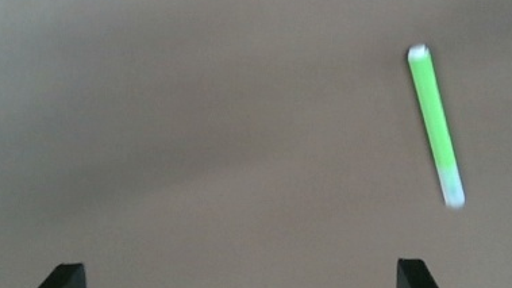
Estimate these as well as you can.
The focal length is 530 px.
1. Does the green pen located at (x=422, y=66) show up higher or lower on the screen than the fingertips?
higher
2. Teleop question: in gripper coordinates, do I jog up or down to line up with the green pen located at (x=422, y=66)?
up
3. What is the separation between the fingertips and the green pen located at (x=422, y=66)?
about 25.5 cm
